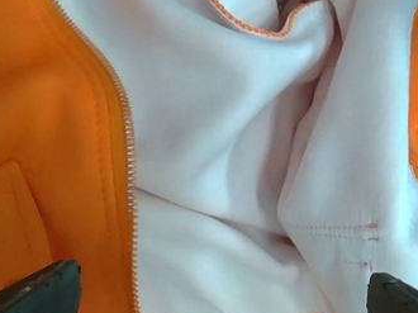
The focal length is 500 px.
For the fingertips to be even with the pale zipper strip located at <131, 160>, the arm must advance 5.5 cm.
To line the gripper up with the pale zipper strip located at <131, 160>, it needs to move 3.6 cm to the left.
